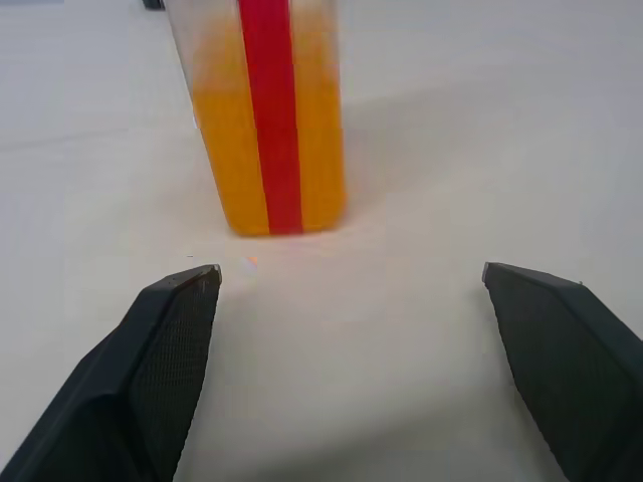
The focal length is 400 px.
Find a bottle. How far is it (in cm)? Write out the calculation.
Pixel: (266, 111)
Edges: (196, 119), (340, 111)
Apparent span = sqrt((340 - 196)^2 + (119 - 111)^2) = 144 px
Physical span ≈ 4.0 cm
Depth = focal length * physical span / apparent span = 400 * 4.0 / 144 = 11.1 cm
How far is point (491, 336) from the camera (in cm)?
9.9
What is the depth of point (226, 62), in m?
0.10
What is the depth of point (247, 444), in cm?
8.5
